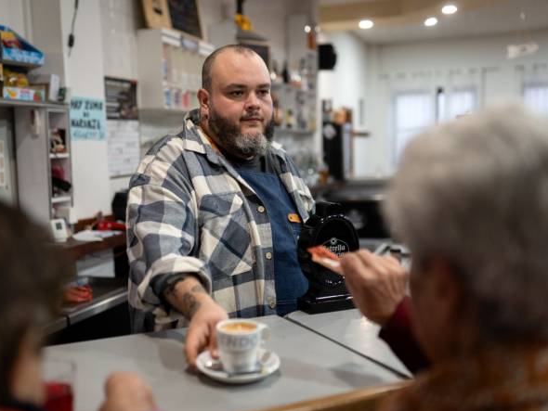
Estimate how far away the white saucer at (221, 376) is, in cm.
129.1
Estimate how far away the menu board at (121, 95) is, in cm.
428.5
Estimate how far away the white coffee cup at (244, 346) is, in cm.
126.2
